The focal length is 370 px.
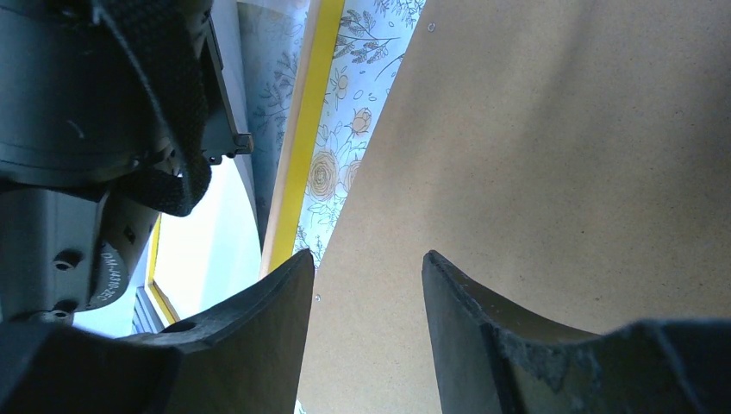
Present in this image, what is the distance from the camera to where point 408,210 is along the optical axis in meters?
0.226

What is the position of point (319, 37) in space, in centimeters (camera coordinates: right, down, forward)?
(-3.7, -12.8, 27.3)

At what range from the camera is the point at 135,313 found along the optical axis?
689 mm

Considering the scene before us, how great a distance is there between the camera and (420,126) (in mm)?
221

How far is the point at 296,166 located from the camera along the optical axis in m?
0.298

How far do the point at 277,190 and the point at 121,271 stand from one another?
0.614 feet

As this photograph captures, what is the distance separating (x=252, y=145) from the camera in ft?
0.717

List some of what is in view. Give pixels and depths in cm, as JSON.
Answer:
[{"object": "brown backing board", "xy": [561, 155], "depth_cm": 16.4}]

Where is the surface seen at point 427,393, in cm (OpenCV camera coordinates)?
(3.3, 10.5, 21.3)

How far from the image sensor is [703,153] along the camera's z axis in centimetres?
13.1

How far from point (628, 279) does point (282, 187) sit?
23.7cm

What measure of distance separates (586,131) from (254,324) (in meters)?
0.153

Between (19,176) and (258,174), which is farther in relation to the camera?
(258,174)

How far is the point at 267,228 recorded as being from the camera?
1.034 feet

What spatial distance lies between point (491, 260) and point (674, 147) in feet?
0.285

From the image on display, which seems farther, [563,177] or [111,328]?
[111,328]

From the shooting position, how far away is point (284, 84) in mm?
331

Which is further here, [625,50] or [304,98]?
[304,98]
